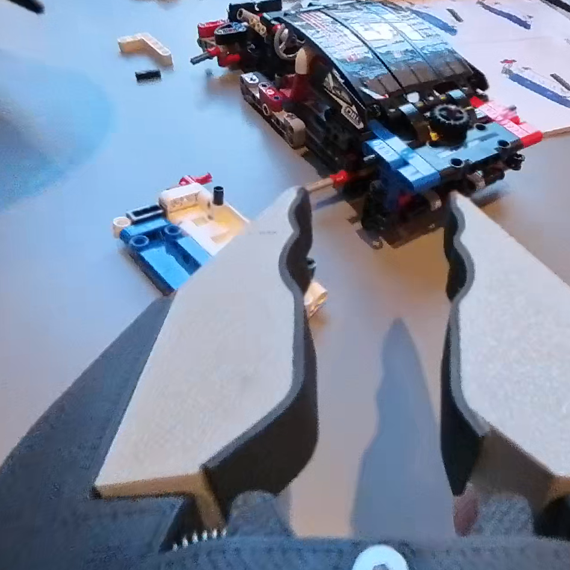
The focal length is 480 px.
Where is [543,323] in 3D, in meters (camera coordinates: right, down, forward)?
(0.047, 0.007, 0.081)

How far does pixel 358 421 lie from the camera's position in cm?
18.7

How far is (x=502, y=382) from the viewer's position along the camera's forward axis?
73 millimetres

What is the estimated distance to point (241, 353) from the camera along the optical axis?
0.085 meters

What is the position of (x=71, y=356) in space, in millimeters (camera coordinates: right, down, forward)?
(-79, 26, 212)

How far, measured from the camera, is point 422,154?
0.702 feet

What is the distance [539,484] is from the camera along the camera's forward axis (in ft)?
0.198

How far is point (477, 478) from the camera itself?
2.80 inches

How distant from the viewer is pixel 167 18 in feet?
1.356

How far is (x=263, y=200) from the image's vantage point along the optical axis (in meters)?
0.268

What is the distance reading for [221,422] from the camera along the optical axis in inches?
2.94

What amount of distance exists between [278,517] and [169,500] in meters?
0.014

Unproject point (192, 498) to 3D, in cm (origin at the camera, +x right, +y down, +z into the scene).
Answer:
(-1.0, 2.7, 6.8)
